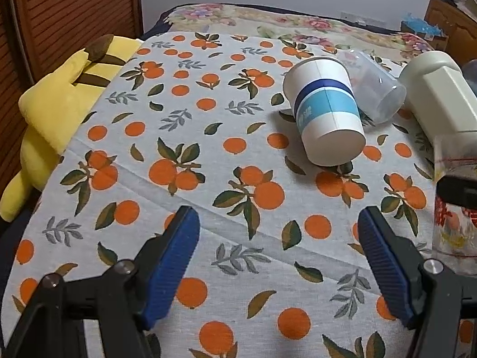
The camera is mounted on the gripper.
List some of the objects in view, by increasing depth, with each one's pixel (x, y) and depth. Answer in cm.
- white blue paper cup: [318, 89], 23.8 cm
- clear plastic cup: [377, 93], 28.8 cm

